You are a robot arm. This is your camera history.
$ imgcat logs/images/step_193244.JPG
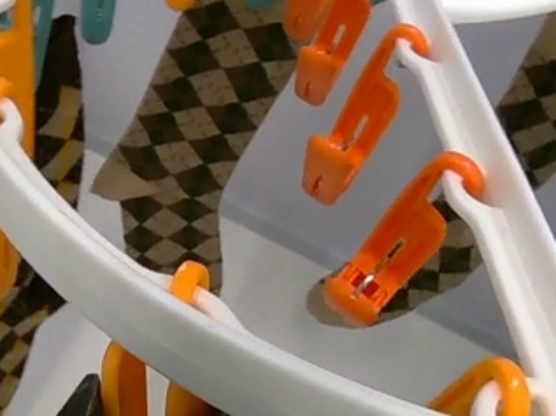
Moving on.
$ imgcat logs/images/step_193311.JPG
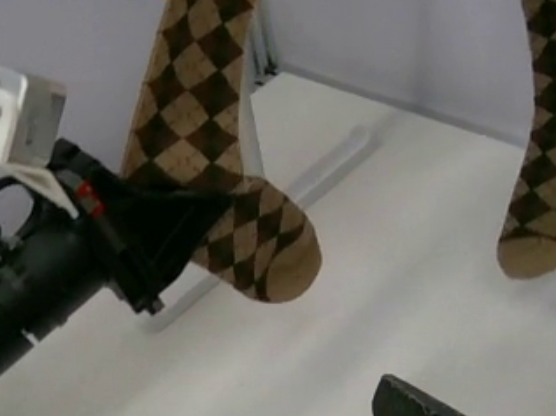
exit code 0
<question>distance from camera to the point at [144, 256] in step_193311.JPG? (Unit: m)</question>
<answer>0.393</answer>
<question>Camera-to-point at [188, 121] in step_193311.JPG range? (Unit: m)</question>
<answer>0.409</answer>
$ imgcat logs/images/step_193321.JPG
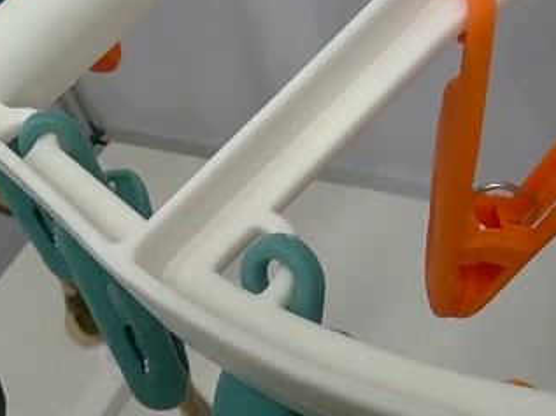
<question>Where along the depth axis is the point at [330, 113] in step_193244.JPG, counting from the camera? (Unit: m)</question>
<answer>0.666</answer>
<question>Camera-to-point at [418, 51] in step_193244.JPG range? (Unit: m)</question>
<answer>0.203</answer>
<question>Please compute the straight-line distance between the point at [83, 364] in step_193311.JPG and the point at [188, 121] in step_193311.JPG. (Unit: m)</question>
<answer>0.369</answer>
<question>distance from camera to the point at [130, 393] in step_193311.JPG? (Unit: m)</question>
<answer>0.638</answer>
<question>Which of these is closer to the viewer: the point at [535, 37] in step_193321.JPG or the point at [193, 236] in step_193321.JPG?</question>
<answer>point at [193, 236] in step_193321.JPG</answer>
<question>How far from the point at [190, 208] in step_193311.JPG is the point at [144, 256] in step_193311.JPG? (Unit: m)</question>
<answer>0.045</answer>
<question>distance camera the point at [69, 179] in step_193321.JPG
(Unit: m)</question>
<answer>0.113</answer>
